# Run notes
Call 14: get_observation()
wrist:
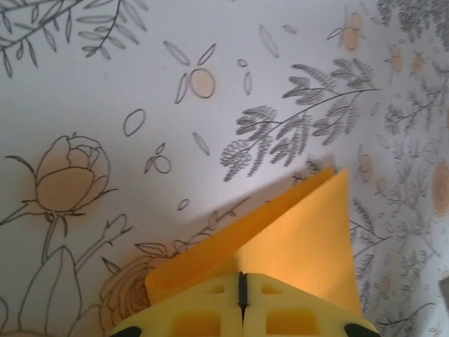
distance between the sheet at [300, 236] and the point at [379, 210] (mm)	70
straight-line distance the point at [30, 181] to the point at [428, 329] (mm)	248
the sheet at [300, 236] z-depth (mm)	123
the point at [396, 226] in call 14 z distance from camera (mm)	180
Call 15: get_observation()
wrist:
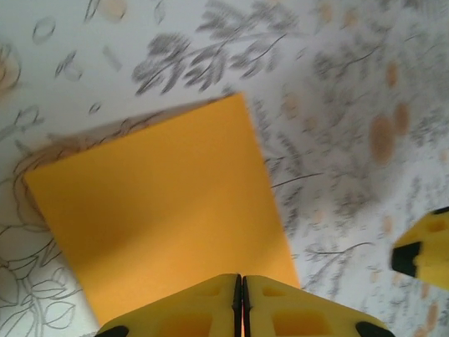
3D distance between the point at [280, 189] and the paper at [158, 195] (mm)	72
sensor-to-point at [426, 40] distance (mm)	298
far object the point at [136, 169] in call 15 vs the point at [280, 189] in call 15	point at [280, 189] in call 15
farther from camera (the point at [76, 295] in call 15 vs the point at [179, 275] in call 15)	point at [179, 275] in call 15
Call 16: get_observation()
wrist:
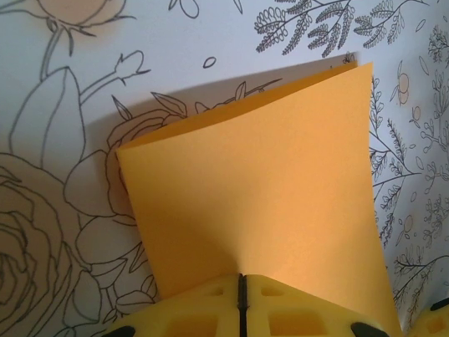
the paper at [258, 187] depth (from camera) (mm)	93
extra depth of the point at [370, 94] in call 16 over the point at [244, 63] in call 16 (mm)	35
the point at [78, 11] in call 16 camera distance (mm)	64
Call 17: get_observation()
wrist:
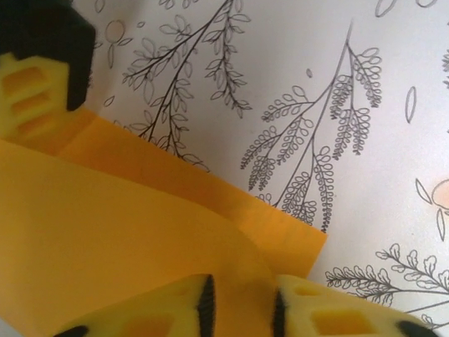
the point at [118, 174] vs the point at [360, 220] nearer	point at [360, 220]
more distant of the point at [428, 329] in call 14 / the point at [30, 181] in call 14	point at [428, 329] in call 14
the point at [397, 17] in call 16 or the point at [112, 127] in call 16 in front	point at [112, 127] in call 16
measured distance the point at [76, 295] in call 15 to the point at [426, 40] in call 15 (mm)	347
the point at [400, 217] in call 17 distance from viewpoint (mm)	99
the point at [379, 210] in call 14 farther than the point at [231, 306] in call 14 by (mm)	97
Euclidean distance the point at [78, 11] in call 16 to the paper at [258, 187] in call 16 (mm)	60
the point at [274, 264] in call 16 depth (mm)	102
